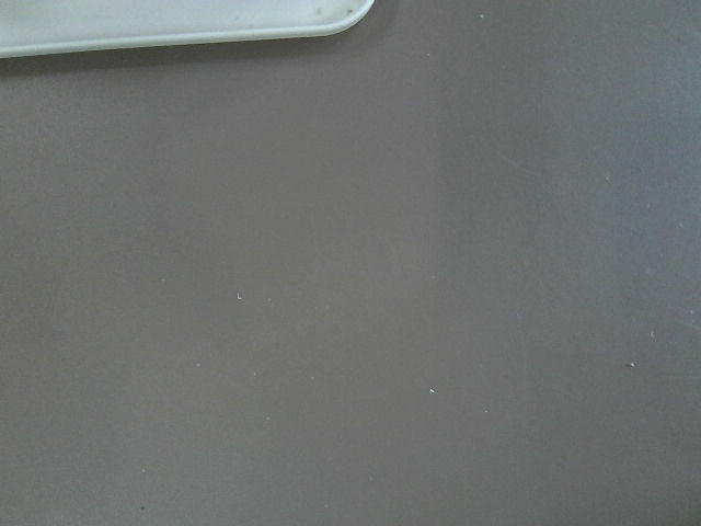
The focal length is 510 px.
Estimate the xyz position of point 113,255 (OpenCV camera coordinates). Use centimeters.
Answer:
(-12.8, -0.5, 27.4)

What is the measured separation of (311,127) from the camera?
0.28 meters

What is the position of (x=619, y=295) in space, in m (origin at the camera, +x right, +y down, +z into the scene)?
(0.145, 0.016, 0.275)

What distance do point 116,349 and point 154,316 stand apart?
1.05 inches

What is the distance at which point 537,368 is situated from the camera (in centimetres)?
27.3

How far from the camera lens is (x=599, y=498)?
26.9 cm

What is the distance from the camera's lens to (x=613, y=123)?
0.918ft

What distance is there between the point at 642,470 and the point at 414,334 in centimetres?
14.1

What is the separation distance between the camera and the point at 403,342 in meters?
0.27

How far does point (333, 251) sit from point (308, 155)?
0.05m

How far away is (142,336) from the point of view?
27.2cm

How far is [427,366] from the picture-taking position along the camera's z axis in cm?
27.2

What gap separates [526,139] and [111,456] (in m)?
0.28

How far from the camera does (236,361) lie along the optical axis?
272mm

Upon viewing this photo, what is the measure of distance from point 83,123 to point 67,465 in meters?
0.18

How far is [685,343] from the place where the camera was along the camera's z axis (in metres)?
0.27

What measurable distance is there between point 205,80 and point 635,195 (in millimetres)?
244

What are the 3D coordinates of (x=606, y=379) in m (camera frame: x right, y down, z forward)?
(0.137, 0.061, 0.273)
